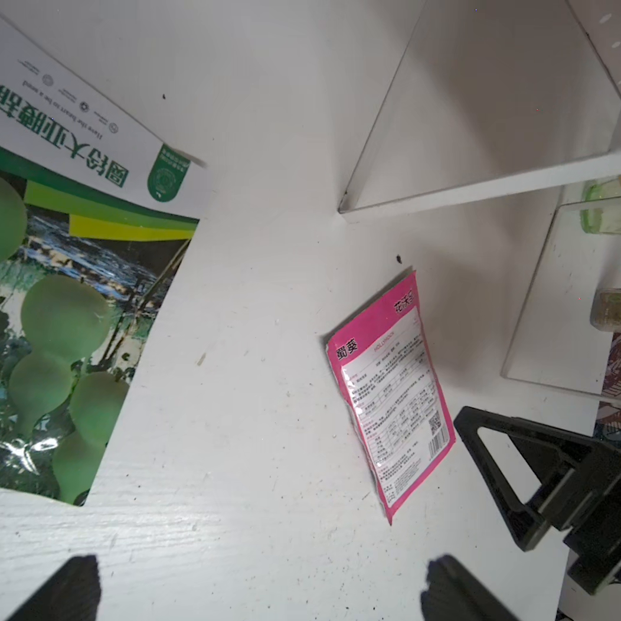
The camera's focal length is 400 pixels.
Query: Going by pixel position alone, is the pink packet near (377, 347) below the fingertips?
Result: No.
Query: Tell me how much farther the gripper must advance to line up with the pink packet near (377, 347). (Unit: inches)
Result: Looks like 8.5 in.
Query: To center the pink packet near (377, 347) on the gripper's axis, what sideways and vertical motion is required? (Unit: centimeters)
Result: Shift 9.0 cm right and 5.4 cm down.
